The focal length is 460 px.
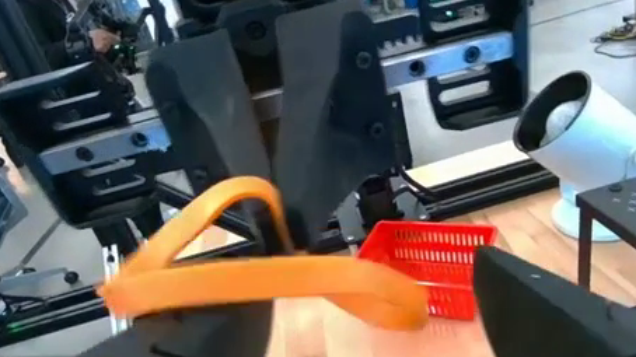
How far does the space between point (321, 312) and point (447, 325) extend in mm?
155

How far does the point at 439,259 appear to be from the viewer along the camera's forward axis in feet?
1.850

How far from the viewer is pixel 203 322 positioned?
0.067 metres

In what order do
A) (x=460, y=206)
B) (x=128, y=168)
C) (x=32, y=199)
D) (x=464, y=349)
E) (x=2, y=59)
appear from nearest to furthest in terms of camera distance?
(x=128, y=168) → (x=464, y=349) → (x=2, y=59) → (x=460, y=206) → (x=32, y=199)

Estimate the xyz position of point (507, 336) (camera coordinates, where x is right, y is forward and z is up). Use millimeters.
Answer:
(38, 88, -31)

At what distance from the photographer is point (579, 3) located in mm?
4523

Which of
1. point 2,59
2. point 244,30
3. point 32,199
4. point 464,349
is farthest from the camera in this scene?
point 32,199

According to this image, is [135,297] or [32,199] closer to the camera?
[135,297]

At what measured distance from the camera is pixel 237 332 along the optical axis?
0.246 feet

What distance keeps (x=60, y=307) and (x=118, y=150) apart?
25.87 inches

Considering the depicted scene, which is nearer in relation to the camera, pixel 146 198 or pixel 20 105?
pixel 20 105

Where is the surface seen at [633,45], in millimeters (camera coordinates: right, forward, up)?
(2484, 3472, 1046)

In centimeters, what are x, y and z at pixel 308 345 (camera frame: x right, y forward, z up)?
(-1.0, 51.4, -19.0)

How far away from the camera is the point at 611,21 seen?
3969 millimetres

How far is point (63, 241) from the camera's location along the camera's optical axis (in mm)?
3127

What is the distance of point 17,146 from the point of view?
0.158m

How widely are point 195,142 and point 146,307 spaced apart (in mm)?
81

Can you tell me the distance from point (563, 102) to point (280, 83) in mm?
484

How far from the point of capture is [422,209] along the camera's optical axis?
0.670 m

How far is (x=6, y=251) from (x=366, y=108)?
12.427 ft

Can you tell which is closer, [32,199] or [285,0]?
[285,0]

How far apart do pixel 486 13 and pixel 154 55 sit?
4.55 inches

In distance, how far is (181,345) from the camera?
0.061 metres
